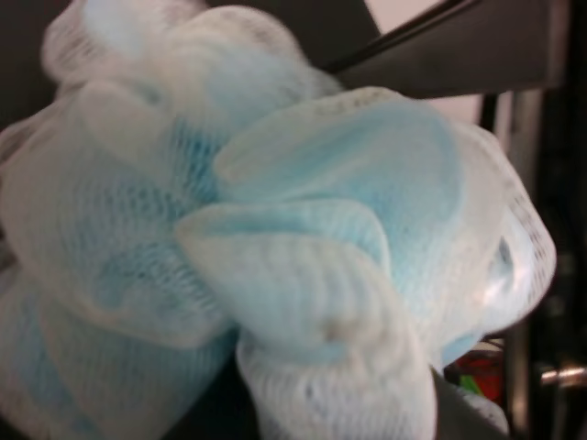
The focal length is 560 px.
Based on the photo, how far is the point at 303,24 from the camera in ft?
1.586
